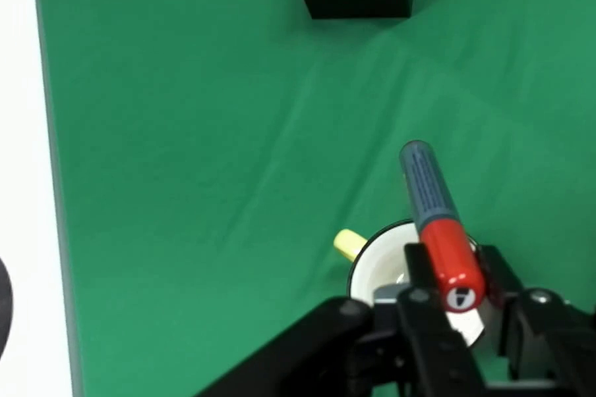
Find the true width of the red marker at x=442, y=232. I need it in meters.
0.015 meters
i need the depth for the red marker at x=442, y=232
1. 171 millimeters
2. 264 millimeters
1
